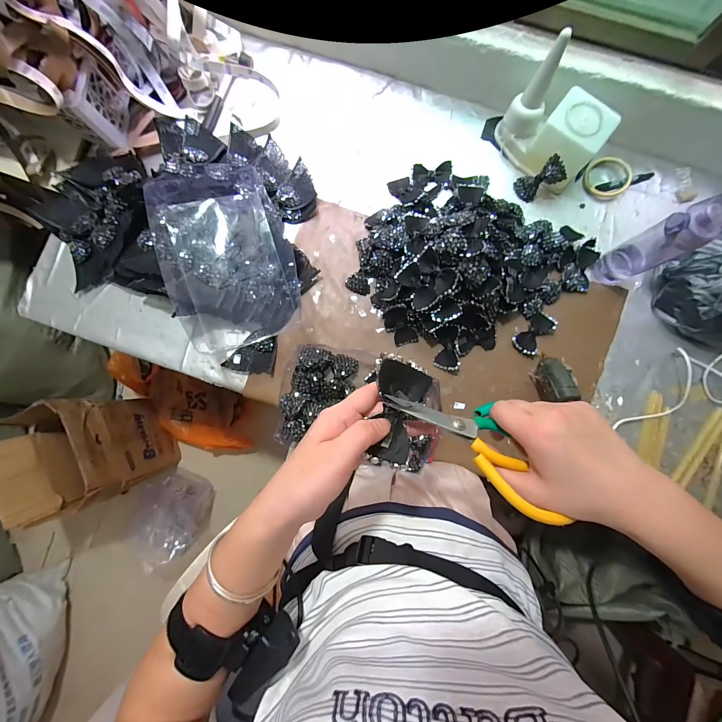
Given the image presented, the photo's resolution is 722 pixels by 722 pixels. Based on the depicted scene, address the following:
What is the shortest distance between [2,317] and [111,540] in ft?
3.268

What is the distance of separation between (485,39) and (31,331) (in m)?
1.493

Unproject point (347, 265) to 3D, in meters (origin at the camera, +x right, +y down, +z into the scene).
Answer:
(-0.030, -0.211, 0.692)

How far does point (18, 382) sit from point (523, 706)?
1594mm

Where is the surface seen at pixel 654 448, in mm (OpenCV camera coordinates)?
(605, 179, 648)

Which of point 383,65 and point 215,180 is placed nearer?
point 215,180

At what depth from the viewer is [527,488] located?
25.3 cm

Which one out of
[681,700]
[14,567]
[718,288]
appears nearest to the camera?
[718,288]

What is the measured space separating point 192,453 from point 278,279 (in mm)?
1071

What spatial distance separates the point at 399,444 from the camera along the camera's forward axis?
0.267 meters

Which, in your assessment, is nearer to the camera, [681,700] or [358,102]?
[358,102]

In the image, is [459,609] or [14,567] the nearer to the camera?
[459,609]

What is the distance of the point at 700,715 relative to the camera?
788 millimetres

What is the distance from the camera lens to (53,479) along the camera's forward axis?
3.440 feet

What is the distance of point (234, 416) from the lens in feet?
4.167

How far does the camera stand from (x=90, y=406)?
1.035m

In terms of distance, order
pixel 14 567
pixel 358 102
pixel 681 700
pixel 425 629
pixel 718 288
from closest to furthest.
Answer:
pixel 425 629
pixel 718 288
pixel 358 102
pixel 681 700
pixel 14 567

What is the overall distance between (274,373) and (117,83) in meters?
0.675

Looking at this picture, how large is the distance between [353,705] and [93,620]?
5.973 ft

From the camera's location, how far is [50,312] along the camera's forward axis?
2.233ft

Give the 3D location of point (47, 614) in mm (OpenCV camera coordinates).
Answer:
(-1180, 954, 1187)

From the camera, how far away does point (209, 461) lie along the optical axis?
4.531 feet

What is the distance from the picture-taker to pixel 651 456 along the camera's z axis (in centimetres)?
64.8
